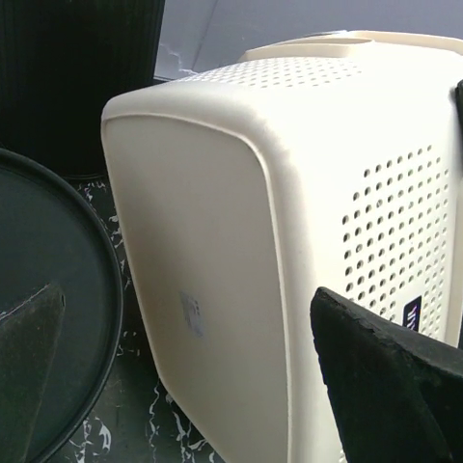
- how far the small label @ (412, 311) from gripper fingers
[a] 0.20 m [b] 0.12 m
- a
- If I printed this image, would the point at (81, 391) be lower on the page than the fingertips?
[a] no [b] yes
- b
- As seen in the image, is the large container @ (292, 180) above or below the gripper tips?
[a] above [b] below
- a
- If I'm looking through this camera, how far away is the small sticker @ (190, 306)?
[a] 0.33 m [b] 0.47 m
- a
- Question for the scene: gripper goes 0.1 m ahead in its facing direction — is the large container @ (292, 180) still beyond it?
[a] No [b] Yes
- a
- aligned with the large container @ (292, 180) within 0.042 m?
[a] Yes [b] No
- b
